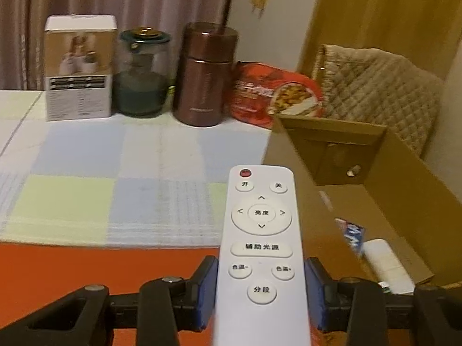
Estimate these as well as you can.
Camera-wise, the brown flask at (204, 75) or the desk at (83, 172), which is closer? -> the desk
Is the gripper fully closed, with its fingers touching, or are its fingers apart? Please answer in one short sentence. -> The gripper is not fully closed, as its fingers are apart with an object between them.
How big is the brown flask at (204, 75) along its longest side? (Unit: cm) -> 20.8 cm
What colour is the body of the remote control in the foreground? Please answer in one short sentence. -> The body of the remote control is white.
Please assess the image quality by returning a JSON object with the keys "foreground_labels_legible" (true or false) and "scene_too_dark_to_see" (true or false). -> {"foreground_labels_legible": true, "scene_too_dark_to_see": false}
